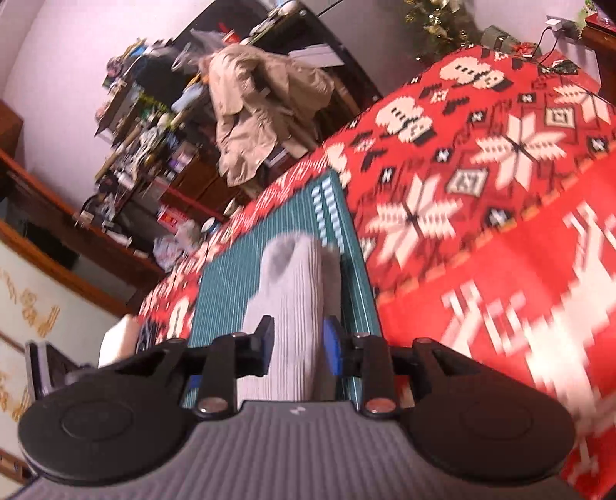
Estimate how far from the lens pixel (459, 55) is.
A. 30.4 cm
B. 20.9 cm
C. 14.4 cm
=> A.
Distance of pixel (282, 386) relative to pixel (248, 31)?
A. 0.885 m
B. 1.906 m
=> B.
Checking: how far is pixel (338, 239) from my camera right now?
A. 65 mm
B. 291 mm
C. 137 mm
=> B.
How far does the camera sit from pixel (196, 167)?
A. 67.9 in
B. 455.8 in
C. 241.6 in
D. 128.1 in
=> A.
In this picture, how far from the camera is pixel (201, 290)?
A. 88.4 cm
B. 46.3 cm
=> B.
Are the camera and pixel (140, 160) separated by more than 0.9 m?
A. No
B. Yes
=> B.
